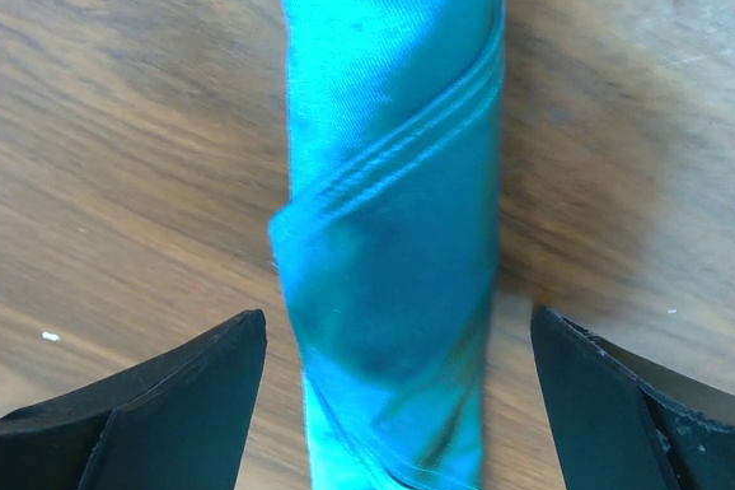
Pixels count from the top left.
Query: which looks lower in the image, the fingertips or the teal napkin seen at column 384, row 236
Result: The fingertips.
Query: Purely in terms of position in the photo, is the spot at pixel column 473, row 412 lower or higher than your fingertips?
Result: Lower.
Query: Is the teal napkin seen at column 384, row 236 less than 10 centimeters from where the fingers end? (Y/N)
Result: Y.
